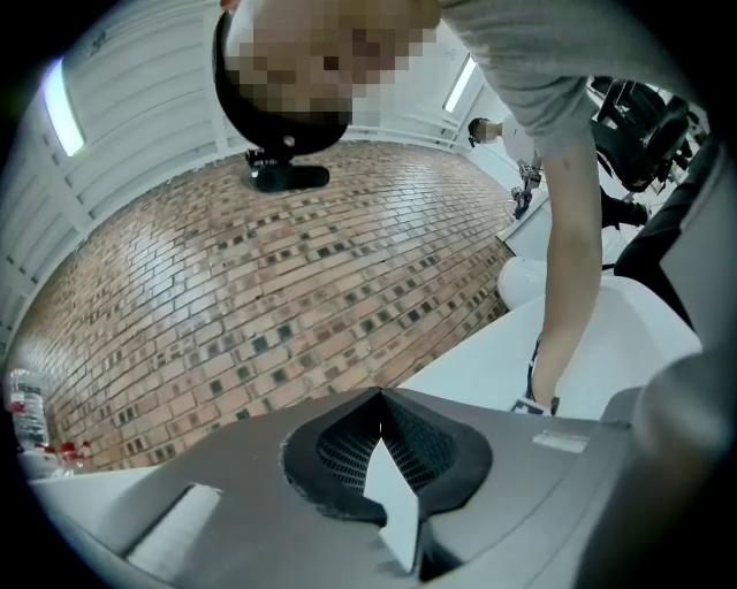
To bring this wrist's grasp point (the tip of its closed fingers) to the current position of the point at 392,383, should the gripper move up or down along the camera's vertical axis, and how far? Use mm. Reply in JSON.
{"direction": "down", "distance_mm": 237}

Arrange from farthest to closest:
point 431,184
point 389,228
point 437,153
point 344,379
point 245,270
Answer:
point 437,153
point 431,184
point 389,228
point 245,270
point 344,379

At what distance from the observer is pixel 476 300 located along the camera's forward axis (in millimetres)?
785

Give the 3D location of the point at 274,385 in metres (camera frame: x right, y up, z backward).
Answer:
(-0.286, -0.273, -0.446)

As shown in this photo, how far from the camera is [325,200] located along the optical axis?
2.805 ft

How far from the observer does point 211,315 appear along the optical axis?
479 mm

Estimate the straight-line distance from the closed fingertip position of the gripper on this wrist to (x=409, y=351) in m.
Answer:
0.522

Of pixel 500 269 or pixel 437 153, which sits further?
pixel 437 153

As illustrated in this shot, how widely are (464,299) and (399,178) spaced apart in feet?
3.326

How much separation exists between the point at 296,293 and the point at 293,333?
0.468 ft

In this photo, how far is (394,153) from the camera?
143.3cm

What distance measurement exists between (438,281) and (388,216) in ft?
1.464

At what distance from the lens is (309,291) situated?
60.8 cm

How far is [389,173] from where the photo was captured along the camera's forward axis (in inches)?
46.34

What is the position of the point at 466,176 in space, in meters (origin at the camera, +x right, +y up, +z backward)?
(1.153, 1.416, -1.685)

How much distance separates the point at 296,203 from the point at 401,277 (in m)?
0.658

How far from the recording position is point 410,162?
4.608 feet

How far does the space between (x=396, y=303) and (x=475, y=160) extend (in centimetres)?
315.0

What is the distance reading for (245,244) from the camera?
0.630 metres

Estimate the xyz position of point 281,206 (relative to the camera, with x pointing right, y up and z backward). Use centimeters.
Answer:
(-44.9, 44.8, -76.9)

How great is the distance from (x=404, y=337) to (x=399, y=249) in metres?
0.424

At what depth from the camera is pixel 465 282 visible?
0.824m

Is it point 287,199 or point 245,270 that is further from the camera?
point 287,199

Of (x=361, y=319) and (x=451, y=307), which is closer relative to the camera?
(x=361, y=319)

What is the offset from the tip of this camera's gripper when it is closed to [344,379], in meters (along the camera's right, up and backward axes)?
(-0.087, -0.209, -0.395)

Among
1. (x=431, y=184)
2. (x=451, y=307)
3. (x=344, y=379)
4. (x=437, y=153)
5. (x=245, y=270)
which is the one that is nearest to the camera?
(x=344, y=379)

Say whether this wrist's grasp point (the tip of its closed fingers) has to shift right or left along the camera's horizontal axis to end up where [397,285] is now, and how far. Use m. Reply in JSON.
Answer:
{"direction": "right", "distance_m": 0.106}
